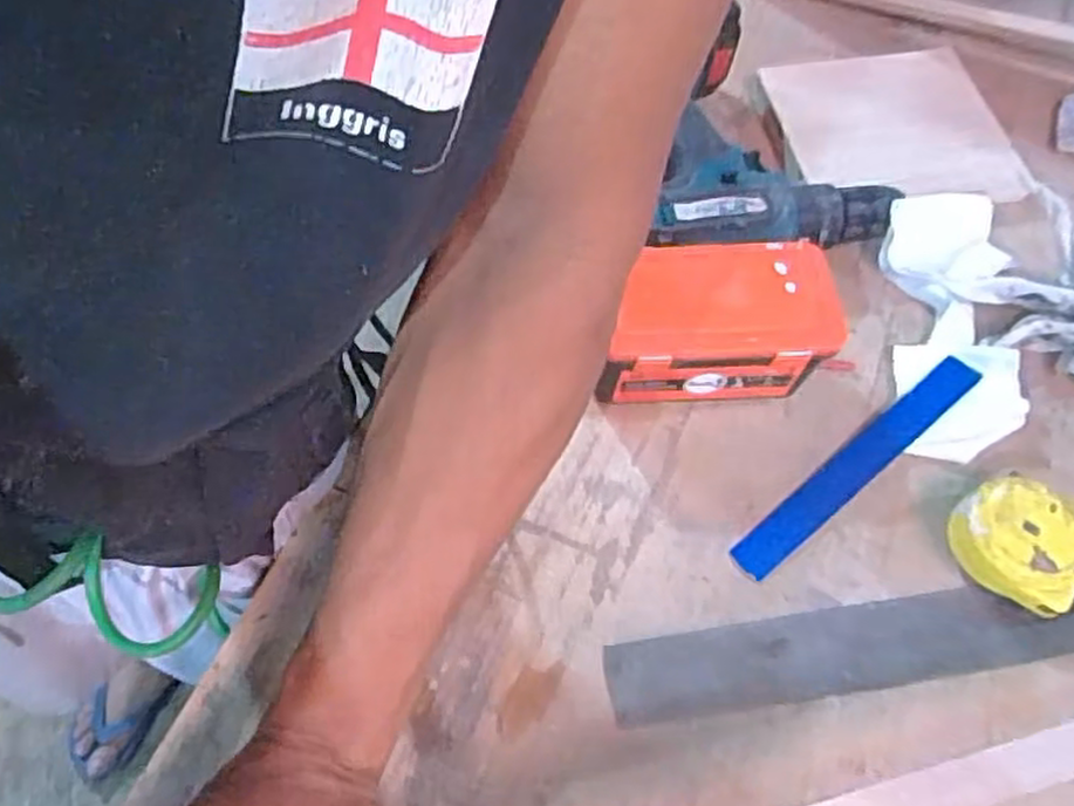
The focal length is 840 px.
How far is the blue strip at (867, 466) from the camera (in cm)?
51.3
